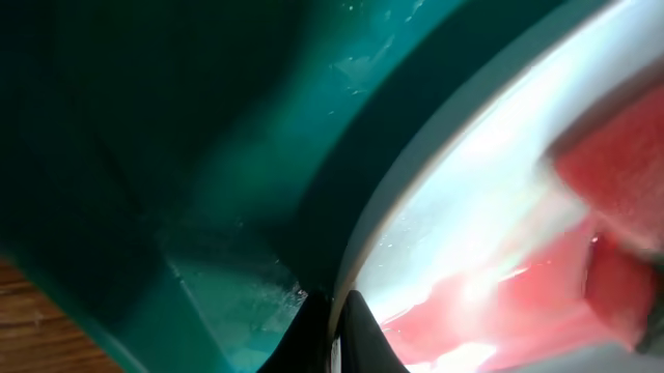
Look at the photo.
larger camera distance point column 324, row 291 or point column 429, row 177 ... point column 324, row 291
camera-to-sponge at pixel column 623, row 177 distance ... 8.0 cm
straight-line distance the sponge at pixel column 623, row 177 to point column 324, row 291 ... 8.2 cm
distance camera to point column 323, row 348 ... 6.8 cm
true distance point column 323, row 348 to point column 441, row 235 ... 4.3 cm
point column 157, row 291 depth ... 8.0 cm
